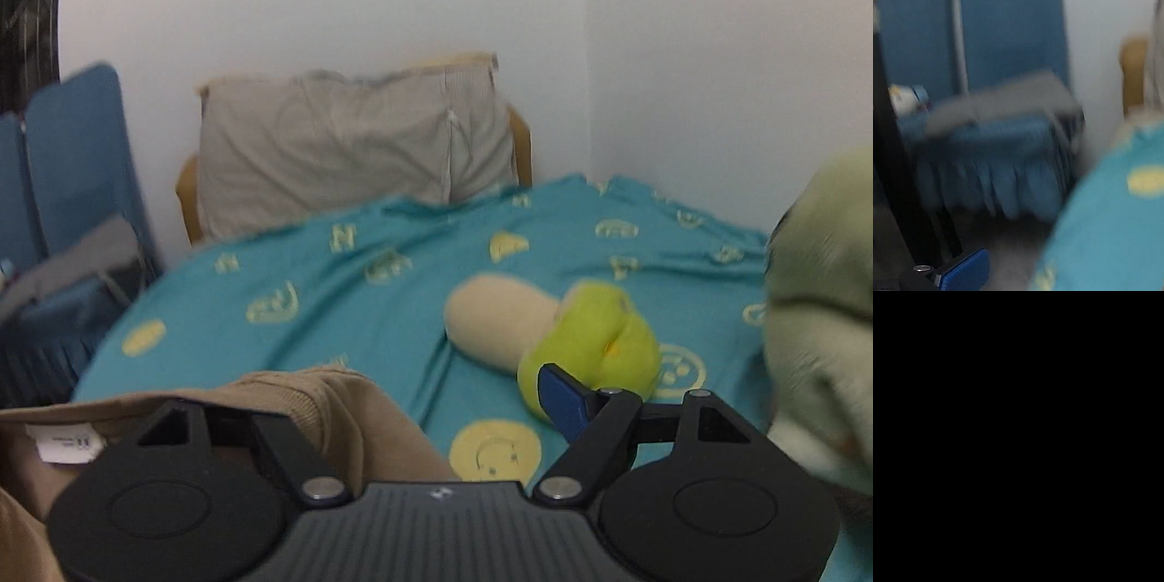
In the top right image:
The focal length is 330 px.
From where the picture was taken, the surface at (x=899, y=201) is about 54.5 cm away.
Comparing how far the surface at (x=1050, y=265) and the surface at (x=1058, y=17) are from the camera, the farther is the surface at (x=1058, y=17).
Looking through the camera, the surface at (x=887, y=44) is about 114.2 cm away.
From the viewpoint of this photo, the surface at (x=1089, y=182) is 44.3 cm away.
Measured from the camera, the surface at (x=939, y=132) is 74.3 cm away.
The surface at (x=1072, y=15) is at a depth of 94.6 cm.
